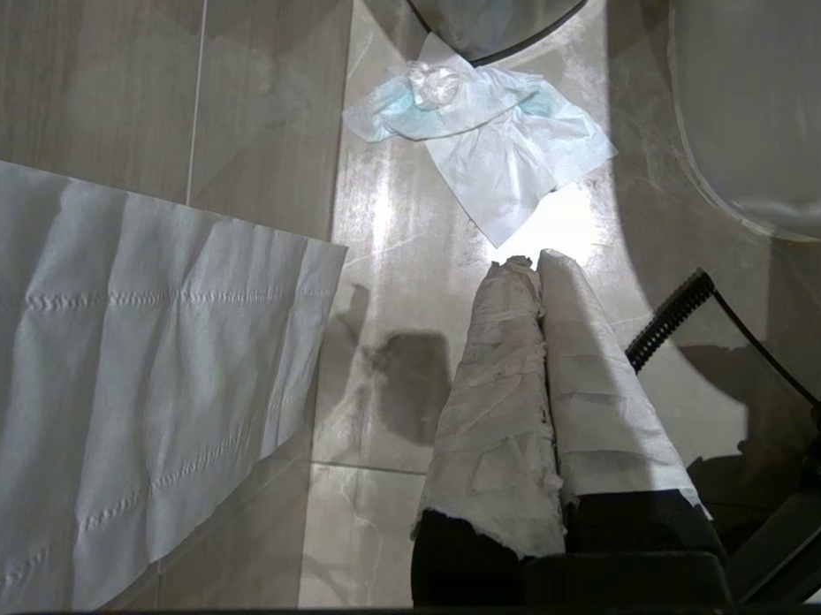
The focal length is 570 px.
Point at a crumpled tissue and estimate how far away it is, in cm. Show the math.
Location: (485, 125)
Endpoints: (407, 72), (556, 190)
Size in pixels = sqrt((556 - 407)**2 + (190 - 72)**2) = 190 px
Actual size ~ 19.1 cm
Depth = focal length * actual size / size in pixels = 570 * 19.1 / 190 = 57.3 cm
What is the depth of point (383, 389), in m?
0.58
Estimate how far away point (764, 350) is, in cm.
57.7
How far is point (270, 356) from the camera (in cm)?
22.2
